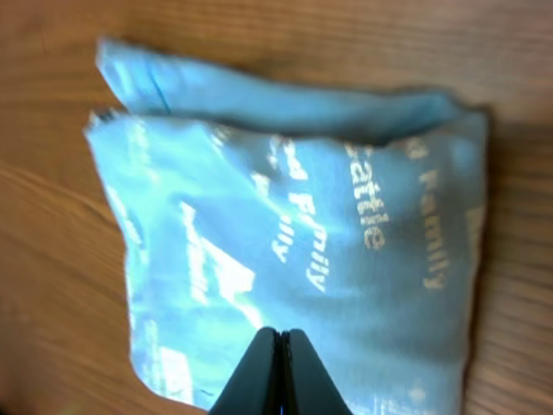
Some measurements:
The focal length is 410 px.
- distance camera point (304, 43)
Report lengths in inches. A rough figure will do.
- 7 inches
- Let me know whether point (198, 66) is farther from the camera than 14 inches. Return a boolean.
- False
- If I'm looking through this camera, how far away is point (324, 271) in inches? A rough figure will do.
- 7 inches
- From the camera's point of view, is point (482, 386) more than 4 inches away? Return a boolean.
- True
